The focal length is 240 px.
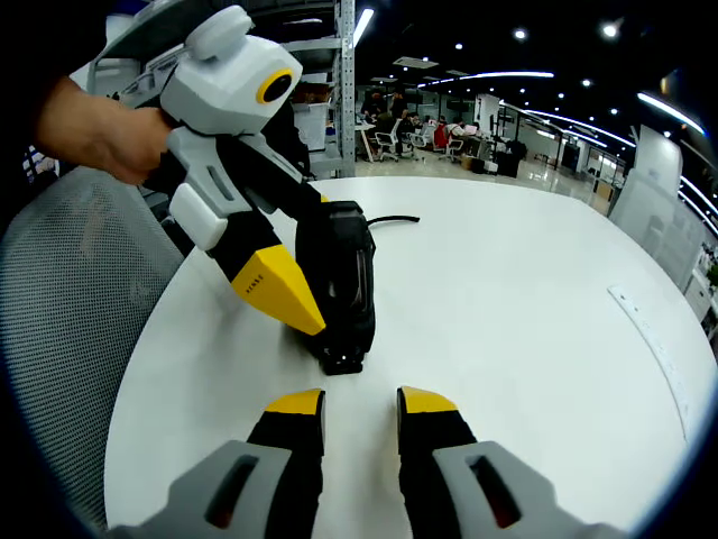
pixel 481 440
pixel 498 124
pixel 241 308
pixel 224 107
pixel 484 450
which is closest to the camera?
pixel 484 450

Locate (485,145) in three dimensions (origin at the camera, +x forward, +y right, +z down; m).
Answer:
(3.878, 2.507, -2.725)

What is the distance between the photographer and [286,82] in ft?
0.341

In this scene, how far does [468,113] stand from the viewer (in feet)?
15.219

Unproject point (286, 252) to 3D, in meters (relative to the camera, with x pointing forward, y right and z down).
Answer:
(0.110, -0.037, -0.012)

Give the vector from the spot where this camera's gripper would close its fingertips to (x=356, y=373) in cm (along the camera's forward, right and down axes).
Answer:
(2.2, -0.9, 0.1)

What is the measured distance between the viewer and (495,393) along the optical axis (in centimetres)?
13.0

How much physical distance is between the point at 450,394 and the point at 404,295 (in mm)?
97

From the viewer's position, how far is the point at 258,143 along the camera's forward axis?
15.0cm

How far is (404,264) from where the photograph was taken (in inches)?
9.65

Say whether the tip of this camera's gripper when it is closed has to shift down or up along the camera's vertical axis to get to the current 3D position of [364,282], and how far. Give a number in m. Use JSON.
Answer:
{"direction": "up", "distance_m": 0.059}

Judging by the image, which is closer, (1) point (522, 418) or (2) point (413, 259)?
(1) point (522, 418)

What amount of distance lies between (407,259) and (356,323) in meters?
0.132

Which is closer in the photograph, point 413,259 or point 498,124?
point 413,259

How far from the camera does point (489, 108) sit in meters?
4.176

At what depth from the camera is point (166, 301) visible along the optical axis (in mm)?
194

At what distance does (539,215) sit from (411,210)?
0.997ft

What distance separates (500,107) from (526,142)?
1.116 meters

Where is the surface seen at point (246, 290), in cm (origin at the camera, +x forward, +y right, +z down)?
(9.9, -5.4, 0.6)

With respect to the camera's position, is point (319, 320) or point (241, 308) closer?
point (319, 320)

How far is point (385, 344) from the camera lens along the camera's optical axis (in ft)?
0.549

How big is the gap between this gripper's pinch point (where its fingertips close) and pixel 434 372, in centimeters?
5.0

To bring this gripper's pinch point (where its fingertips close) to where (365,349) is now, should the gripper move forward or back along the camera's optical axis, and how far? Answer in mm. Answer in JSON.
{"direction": "forward", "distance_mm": 23}

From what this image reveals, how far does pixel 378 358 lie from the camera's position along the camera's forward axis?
15.8 centimetres

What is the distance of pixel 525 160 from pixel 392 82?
153.13 inches

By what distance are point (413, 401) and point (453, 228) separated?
10.85 inches

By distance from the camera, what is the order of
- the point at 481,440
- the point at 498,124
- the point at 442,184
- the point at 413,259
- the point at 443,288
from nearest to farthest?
the point at 481,440, the point at 443,288, the point at 413,259, the point at 442,184, the point at 498,124
